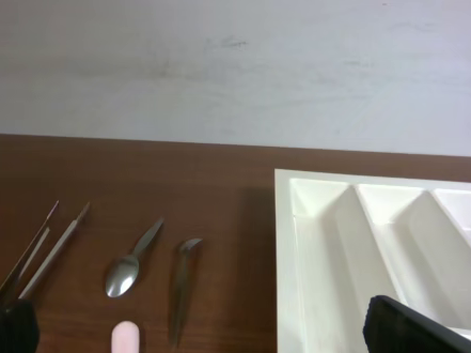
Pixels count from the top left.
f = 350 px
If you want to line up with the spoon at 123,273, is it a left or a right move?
left
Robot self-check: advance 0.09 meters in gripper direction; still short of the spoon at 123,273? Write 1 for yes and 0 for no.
1
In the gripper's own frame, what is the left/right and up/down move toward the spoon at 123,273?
left: 0.078 meters and down: 0.146 meters
